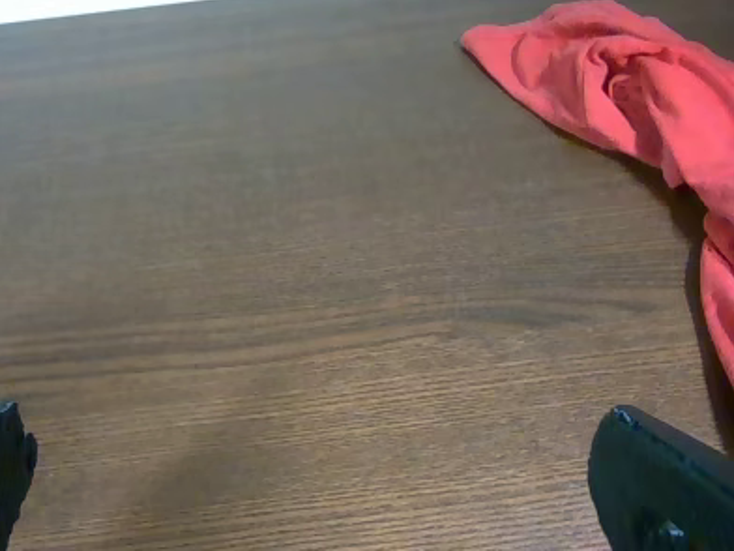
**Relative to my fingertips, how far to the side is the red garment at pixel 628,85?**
195 mm right.

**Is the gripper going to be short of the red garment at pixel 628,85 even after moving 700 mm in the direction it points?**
no

